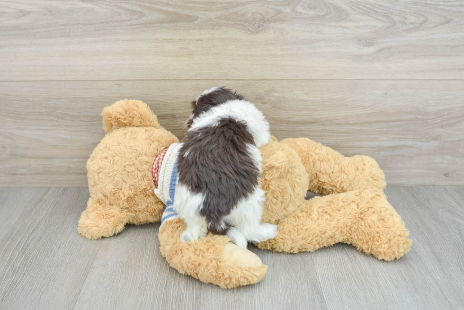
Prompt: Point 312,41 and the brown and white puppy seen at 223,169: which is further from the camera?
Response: It would be point 312,41.

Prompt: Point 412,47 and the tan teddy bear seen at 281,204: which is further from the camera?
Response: It would be point 412,47.

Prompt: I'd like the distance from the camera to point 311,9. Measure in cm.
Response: That's 93.4 centimeters.

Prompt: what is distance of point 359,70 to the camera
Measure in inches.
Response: 38.6 inches or so.

